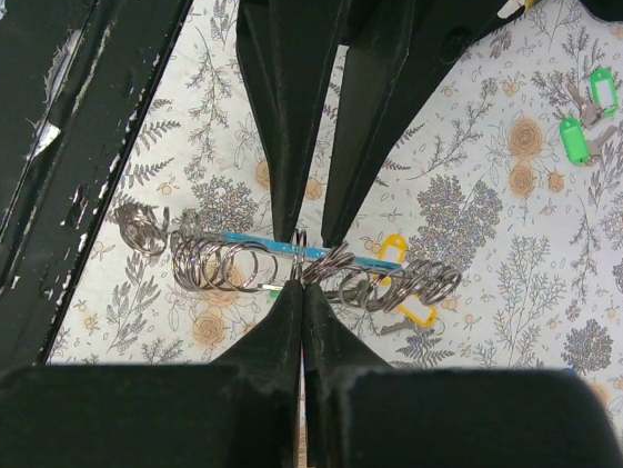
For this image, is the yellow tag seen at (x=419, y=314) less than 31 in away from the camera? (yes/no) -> Yes
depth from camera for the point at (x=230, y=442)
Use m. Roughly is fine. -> 0.03 m
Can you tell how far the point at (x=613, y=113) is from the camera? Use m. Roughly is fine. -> 0.45 m
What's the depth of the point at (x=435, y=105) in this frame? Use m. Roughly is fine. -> 0.41 m
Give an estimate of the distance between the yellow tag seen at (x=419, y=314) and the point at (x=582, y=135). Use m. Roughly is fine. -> 0.25 m
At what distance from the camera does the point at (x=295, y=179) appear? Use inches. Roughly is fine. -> 5 in
